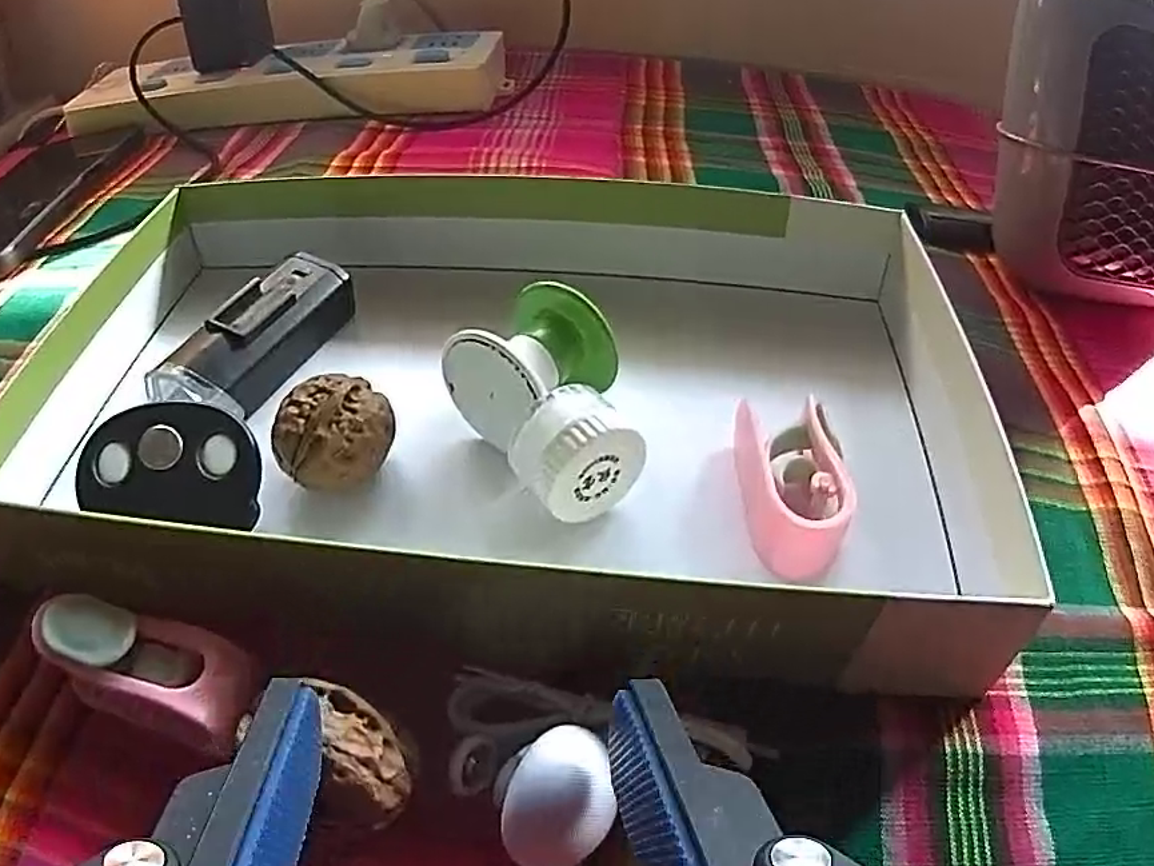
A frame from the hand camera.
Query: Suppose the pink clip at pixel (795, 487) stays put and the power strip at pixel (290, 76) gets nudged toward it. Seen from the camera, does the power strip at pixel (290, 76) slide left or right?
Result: right
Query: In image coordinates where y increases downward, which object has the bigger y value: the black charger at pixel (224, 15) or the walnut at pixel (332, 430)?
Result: the walnut
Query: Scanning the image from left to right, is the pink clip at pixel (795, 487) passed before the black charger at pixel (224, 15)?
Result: no
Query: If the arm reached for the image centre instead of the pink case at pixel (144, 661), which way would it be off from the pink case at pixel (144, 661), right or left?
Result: right
